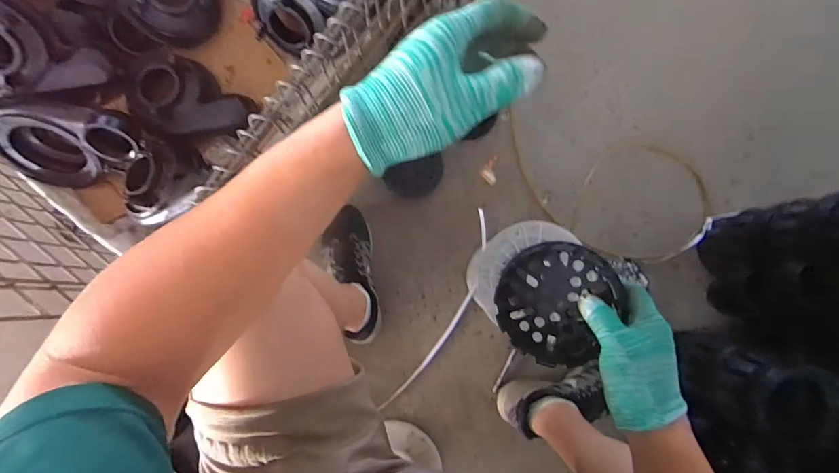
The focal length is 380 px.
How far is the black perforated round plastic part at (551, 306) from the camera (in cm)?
43.2
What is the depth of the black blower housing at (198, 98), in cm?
66.0
